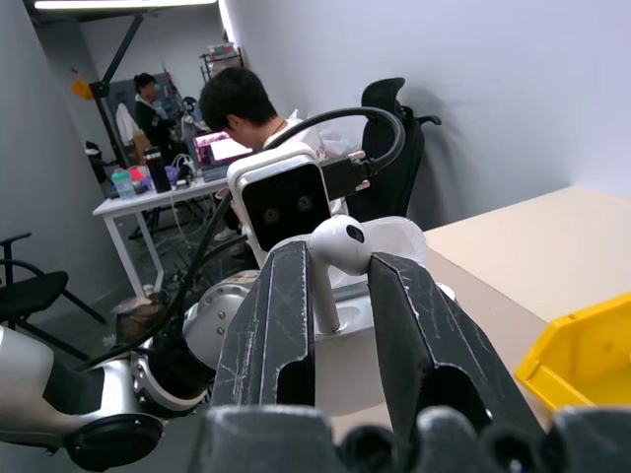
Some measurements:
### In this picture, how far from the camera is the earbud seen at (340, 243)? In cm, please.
9.8cm

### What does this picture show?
A dark two-jawed gripper holds a white earbud in a workspace with another robot arm, a yellow bin and people in the background.

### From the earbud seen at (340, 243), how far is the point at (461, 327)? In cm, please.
3.9cm

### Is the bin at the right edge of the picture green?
No, it's yellow.

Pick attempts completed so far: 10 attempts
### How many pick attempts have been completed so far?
10 attempts

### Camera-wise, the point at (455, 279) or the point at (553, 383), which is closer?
The point at (553, 383)

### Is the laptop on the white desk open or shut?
Open

